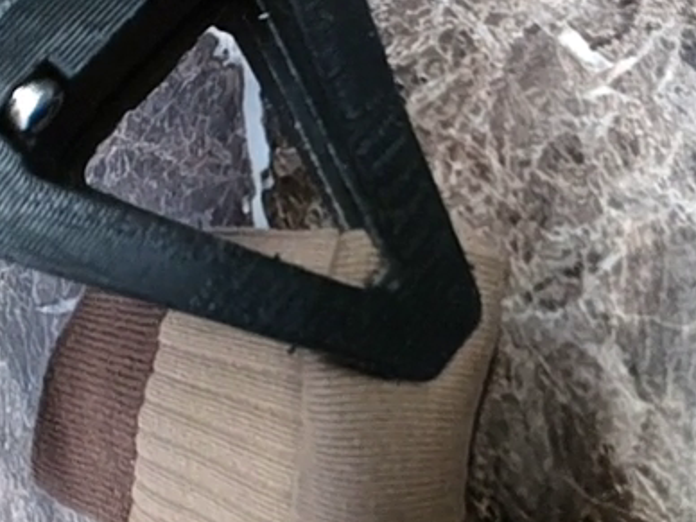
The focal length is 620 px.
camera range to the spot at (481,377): 10.0 centimetres
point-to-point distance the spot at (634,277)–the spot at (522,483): 3.9 centimetres
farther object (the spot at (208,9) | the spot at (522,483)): the spot at (522,483)
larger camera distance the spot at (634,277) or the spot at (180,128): the spot at (180,128)
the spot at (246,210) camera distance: 13.3 centimetres
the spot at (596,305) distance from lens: 9.5 centimetres
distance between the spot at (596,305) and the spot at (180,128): 10.6 centimetres
